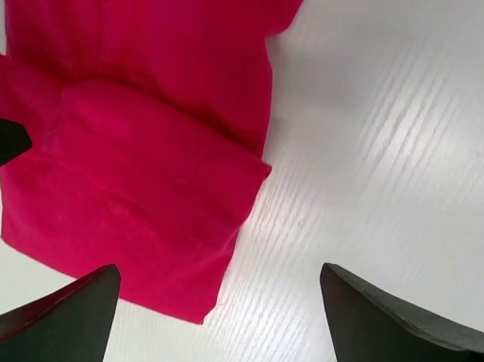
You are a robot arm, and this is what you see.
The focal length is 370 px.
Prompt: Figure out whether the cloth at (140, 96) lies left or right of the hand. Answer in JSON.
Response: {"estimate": "left"}

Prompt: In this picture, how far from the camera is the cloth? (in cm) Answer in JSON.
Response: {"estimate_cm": 21.9}

